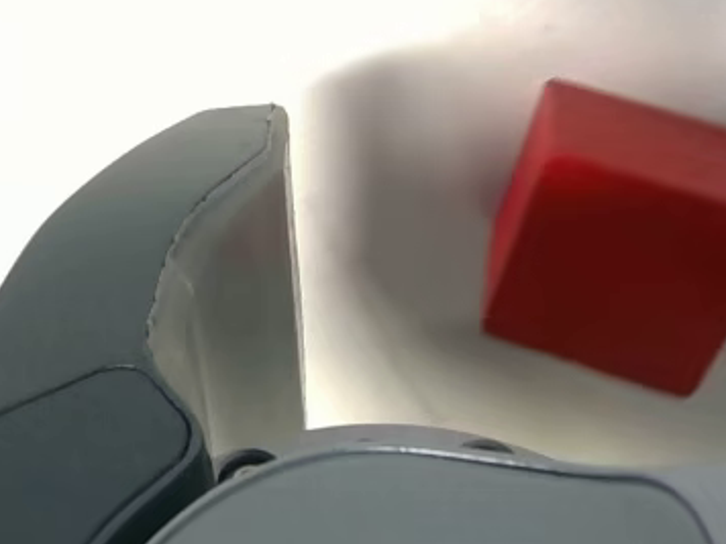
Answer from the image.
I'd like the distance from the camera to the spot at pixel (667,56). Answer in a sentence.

The camera is separated from the spot at pixel (667,56) by 0.161 m.

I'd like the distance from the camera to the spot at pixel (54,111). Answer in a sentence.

The camera is separated from the spot at pixel (54,111) by 0.196 m.

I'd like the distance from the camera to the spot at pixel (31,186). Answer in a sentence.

The camera is separated from the spot at pixel (31,186) by 0.209 m.

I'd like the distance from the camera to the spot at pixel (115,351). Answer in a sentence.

The camera is separated from the spot at pixel (115,351) by 0.076 m.

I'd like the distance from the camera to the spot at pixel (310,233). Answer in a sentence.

The camera is separated from the spot at pixel (310,233) by 0.199 m.

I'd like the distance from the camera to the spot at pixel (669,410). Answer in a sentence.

The camera is separated from the spot at pixel (669,410) by 0.205 m.

